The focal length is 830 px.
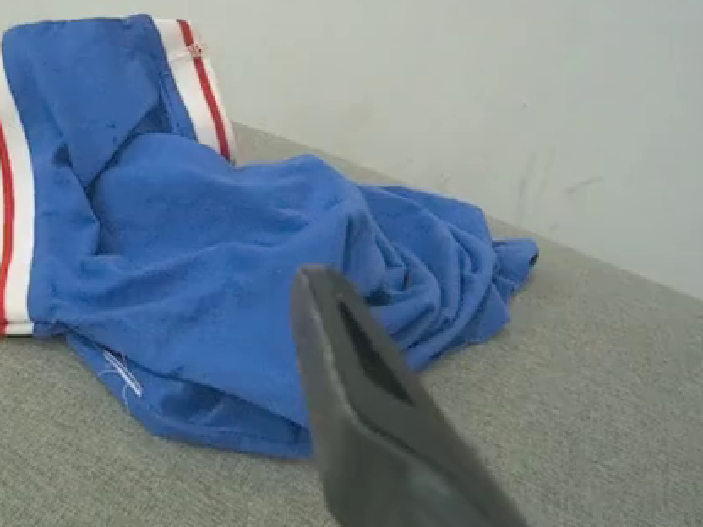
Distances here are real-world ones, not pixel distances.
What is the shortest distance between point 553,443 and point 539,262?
155 millimetres

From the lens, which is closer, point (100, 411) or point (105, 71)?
point (100, 411)

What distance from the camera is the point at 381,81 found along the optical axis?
69.9 centimetres

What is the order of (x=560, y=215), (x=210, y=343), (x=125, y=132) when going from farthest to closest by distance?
(x=560, y=215) → (x=125, y=132) → (x=210, y=343)

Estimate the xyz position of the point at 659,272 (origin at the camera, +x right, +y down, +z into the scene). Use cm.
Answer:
(22.5, 0.5, 69.8)

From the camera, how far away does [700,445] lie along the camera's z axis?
0.38m

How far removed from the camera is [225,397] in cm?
29.4

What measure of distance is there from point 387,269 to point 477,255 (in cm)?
6.3

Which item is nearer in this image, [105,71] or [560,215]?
[105,71]

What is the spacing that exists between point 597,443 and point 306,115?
1.450 feet

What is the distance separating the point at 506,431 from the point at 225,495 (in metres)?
0.12

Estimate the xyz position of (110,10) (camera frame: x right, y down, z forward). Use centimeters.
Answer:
(-22.2, -23.6, 73.9)

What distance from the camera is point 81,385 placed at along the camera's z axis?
0.31m

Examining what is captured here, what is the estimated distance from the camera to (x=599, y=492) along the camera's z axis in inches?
13.22

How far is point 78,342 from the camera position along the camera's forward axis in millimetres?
315

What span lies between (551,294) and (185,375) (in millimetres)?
231

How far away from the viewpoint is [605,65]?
644 mm

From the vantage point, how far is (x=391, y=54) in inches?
27.01

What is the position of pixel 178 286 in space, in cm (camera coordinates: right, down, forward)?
(-6.7, 1.0, 32.2)

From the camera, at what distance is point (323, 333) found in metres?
0.09

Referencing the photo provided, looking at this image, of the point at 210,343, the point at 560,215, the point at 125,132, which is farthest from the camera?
the point at 560,215

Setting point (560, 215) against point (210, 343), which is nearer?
point (210, 343)

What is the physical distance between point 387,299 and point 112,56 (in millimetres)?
172
